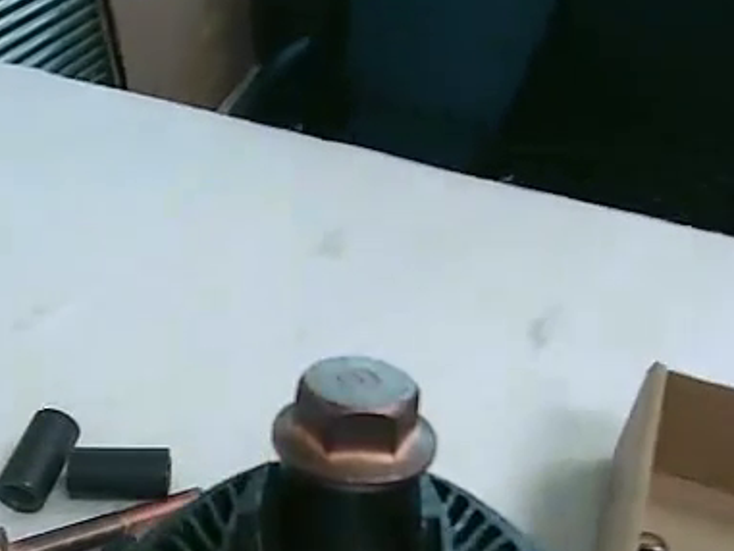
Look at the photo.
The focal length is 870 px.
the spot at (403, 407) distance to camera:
117 millimeters.
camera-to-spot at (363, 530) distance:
116 millimeters.
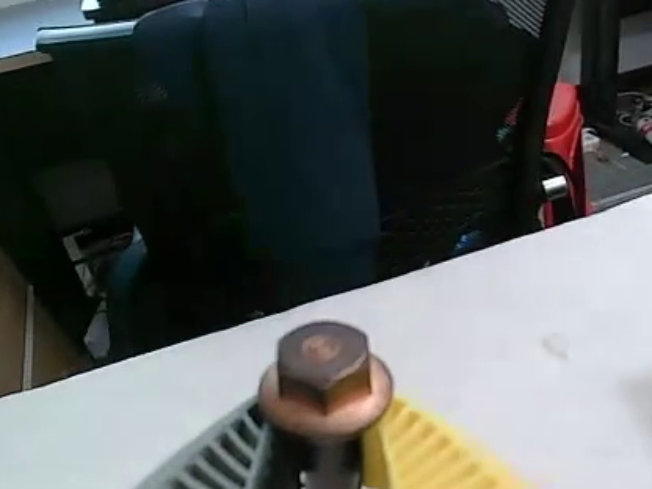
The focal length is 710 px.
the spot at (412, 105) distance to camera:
814 millimeters.
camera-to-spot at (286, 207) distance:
745 millimeters.
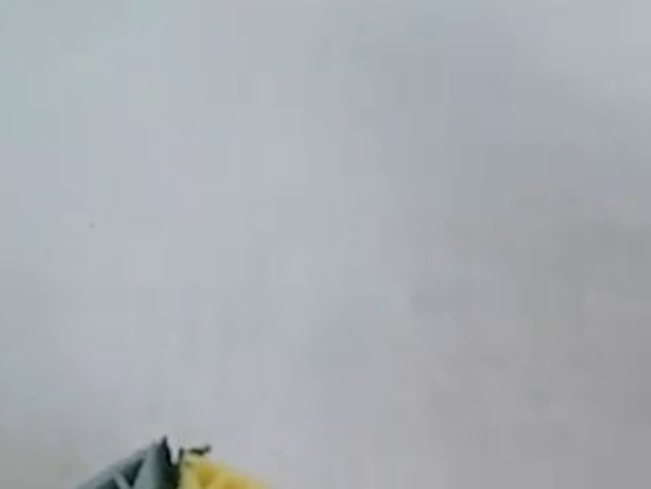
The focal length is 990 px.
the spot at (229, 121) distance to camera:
248 millimeters.
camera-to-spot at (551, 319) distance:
215 millimeters.
